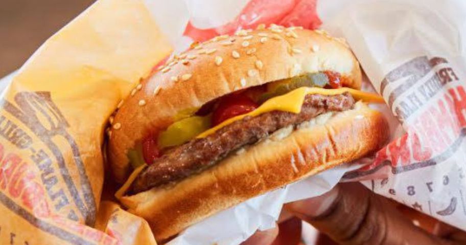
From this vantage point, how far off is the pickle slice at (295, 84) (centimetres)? 32.6
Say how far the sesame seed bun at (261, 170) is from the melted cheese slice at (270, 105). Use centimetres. 2.4
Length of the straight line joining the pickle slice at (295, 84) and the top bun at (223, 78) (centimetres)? 2.8
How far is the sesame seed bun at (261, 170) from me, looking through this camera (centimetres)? 31.4
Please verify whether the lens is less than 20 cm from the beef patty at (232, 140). no
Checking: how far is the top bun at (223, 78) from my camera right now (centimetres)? 32.0
